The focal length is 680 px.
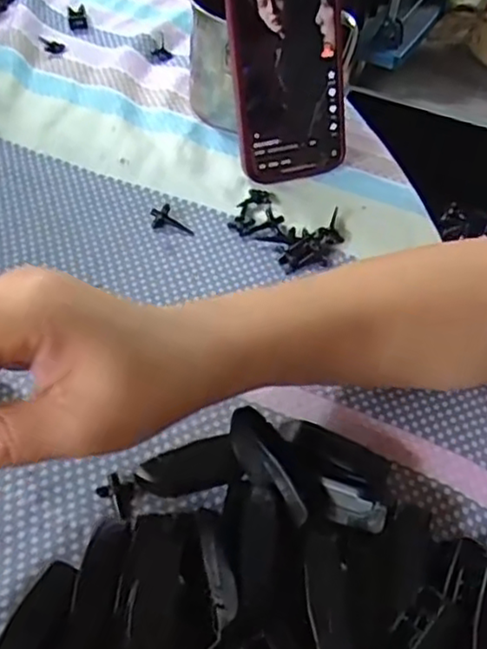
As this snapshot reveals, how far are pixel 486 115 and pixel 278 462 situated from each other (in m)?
2.024

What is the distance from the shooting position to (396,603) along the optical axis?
0.283 meters

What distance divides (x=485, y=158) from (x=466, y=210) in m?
0.128

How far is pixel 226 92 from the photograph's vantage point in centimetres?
47.6

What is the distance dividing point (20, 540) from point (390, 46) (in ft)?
6.187

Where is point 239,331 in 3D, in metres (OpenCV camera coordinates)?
(-0.002, 0.002, 0.256)

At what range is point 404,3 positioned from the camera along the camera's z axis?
2.111 metres

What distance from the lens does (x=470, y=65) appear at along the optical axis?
2152mm

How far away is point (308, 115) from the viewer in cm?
45.4

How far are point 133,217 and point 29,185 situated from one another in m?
0.076

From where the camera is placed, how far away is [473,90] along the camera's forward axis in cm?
207.7

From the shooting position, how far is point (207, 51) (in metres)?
0.465

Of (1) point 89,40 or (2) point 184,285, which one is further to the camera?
(1) point 89,40

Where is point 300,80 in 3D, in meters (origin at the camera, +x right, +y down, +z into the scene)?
(0.038, -0.164, 0.443)

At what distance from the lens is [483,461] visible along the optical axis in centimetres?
34.5

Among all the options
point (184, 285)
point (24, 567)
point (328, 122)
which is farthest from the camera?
point (328, 122)

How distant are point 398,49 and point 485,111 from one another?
0.366 m

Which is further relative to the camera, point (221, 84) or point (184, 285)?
point (221, 84)

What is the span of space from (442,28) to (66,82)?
2008mm

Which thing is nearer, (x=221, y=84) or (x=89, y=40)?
(x=221, y=84)

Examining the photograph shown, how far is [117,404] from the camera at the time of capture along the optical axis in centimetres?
22.9

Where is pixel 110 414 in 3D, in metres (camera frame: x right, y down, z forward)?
(-0.043, 0.029, 0.228)

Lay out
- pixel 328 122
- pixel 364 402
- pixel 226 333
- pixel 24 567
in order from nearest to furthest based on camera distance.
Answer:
pixel 226 333 → pixel 24 567 → pixel 364 402 → pixel 328 122
